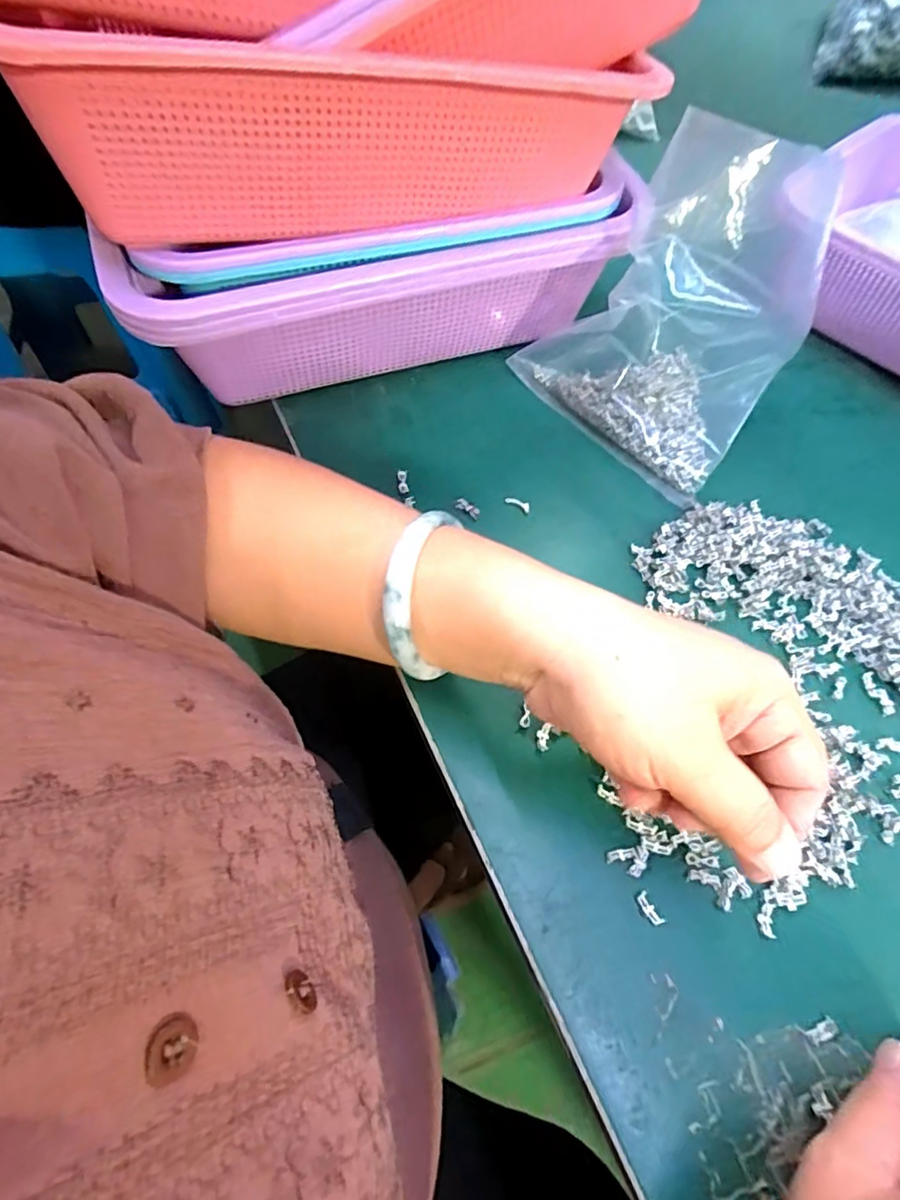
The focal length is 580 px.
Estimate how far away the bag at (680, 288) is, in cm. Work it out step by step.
Edges: (828, 151), (612, 454)
Physical size ≈ 21.9 cm
Size in the image = √((828 - 612)² + (454 - 151)²) = 372 px
Depth = focal length × physical size / size in the image = 580 × 21.9 / 372 = 34.1 cm
